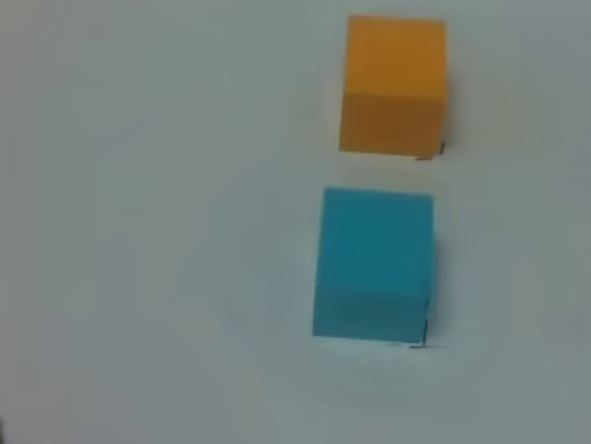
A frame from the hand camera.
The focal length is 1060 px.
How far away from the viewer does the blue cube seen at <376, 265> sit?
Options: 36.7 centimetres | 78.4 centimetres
36.7 centimetres

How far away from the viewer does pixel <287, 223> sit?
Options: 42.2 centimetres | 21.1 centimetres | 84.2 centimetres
42.2 centimetres

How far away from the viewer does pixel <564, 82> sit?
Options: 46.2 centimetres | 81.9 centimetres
46.2 centimetres

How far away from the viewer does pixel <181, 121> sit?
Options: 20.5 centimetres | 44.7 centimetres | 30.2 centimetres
44.7 centimetres

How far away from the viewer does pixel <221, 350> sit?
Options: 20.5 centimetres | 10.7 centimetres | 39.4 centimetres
39.4 centimetres

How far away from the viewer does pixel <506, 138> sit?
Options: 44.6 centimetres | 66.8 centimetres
44.6 centimetres

